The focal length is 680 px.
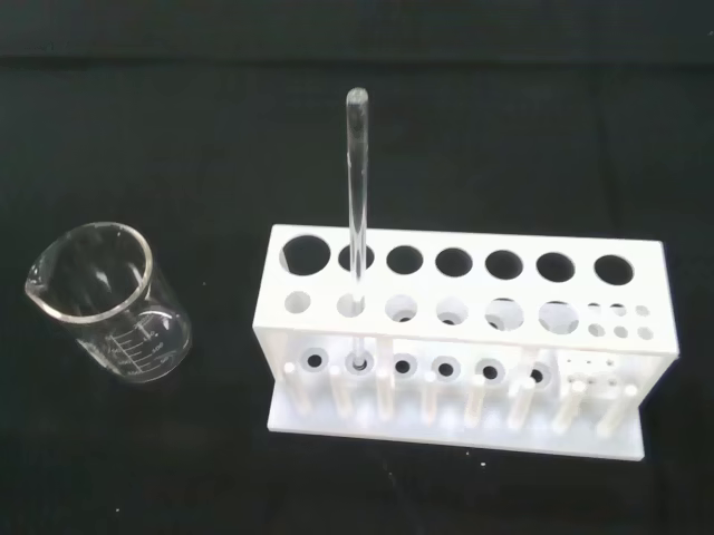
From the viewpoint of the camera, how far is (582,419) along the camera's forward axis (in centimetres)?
41.8

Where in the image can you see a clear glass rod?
(357, 212)

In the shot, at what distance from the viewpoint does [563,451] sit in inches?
16.30

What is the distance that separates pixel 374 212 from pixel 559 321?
7.43 inches

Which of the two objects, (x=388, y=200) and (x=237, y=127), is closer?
(x=388, y=200)

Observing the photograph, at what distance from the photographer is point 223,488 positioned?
1.375ft

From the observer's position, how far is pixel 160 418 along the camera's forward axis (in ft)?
1.462

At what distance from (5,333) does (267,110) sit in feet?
0.888

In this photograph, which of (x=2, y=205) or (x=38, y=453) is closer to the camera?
(x=38, y=453)

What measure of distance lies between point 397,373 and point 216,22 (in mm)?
402

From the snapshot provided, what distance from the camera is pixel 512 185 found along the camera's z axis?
20.93 inches

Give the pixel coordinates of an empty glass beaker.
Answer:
[111,307]

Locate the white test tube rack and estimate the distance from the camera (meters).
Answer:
(480, 288), 0.381 meters

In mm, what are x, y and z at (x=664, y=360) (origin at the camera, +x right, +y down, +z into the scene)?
(162, 49, 367)

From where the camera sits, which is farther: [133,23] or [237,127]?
[133,23]

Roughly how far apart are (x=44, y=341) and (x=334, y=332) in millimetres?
233

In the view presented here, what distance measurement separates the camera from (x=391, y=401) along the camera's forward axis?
1.347 ft

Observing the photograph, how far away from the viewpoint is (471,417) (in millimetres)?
414

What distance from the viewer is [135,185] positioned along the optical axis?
552 mm

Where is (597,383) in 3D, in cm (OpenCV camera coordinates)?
(14.3, 7.0, 41.5)
